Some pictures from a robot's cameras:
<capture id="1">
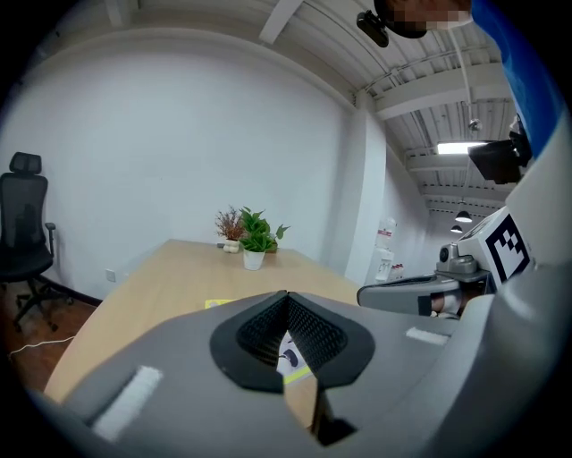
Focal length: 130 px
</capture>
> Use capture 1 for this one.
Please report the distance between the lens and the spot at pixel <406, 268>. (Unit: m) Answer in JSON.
{"answer_m": 3.17}
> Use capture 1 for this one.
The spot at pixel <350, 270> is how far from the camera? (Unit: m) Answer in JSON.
{"answer_m": 1.35}
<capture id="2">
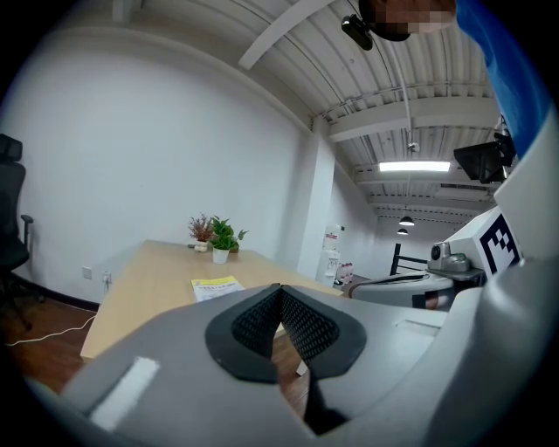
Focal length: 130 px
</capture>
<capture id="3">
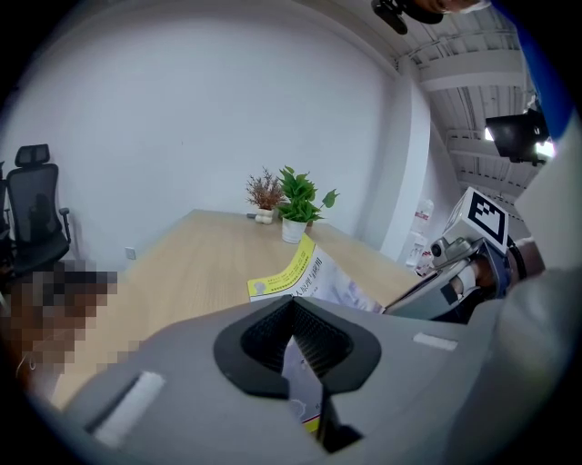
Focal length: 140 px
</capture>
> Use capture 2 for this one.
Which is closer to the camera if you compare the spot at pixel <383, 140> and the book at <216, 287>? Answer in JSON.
{"answer": "book at <216, 287>"}
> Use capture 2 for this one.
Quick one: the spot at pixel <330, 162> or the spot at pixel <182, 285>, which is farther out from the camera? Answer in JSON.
{"answer": "spot at pixel <330, 162>"}
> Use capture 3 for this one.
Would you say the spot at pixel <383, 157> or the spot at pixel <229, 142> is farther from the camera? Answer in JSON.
{"answer": "spot at pixel <383, 157>"}
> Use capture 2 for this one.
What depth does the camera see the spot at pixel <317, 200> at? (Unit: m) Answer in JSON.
{"answer_m": 1.78}
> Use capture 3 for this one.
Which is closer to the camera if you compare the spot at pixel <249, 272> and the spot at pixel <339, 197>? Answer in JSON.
{"answer": "spot at pixel <249, 272>"}
